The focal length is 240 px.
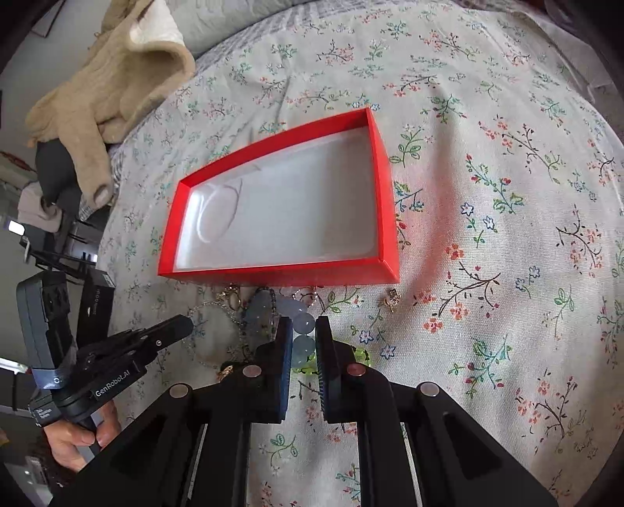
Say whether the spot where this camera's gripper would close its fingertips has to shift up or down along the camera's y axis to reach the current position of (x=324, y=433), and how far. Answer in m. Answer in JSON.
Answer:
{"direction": "down", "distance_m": 0.077}

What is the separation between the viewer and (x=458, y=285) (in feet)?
0.407

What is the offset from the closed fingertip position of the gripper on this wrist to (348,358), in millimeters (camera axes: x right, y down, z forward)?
(16, 0, -42)

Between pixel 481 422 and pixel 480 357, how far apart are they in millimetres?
44

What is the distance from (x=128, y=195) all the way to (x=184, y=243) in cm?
39.2

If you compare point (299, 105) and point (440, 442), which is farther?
point (299, 105)

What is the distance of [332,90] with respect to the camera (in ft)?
0.709

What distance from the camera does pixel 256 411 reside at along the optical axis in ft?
0.205

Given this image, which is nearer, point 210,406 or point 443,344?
point 210,406

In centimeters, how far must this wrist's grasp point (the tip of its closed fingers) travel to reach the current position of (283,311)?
4.5

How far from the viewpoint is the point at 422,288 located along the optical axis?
0.441 ft

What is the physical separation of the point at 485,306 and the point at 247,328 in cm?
17.8

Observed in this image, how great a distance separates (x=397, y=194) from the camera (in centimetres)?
15.9

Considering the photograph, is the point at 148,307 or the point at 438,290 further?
the point at 148,307

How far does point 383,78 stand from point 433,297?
8.96 inches

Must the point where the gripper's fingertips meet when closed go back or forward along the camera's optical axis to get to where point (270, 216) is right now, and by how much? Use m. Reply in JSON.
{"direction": "forward", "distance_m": 0.025}

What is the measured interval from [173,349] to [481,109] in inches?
15.33

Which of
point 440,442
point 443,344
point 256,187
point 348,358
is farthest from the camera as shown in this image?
point 256,187

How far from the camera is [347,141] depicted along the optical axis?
0.435 feet

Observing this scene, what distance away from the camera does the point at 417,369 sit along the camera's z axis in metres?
0.123

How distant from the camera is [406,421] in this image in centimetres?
6.2

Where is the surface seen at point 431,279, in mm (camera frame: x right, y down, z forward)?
(78, 9, 133)

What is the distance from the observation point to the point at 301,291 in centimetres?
17.1

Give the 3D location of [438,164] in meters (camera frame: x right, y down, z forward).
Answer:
(0.098, -0.073, 0.146)

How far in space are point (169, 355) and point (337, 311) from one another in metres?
0.203

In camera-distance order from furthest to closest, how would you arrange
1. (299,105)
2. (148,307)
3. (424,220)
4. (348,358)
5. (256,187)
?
1. (148,307)
2. (299,105)
3. (256,187)
4. (424,220)
5. (348,358)

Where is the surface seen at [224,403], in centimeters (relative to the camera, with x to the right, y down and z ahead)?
(-2.5, 4.3, 6.1)
